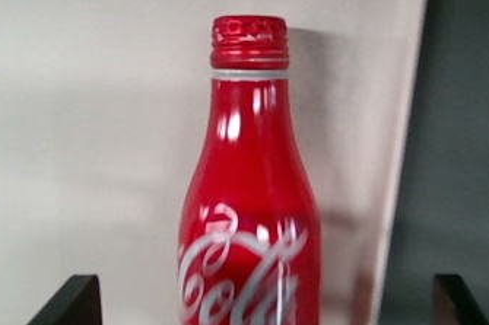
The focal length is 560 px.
Determine the left-right offset of the bottle at [251, 236] from the fingertips. Reply in plain English.

The sideways correction needed to align the end effector with the bottle at [251, 236] is 0.2 inches to the left.

Determine the left-right offset of the tray at [12, 34] from the fingertips. Reply in plain English.

The sideways correction needed to align the end effector with the tray at [12, 34] is 4.7 inches to the left.

camera to the tray at [12, 34] distance pls
Reply in plain English.

Relative to the camera, the tray at [12, 34] sits at a depth of 10.0 inches.

Given the gripper's current pointing direction, how far ahead of the fingertips is the bottle at [251, 236]? Reply in plain English.

To be level with the bottle at [251, 236], the gripper must still advance 1.2 inches.

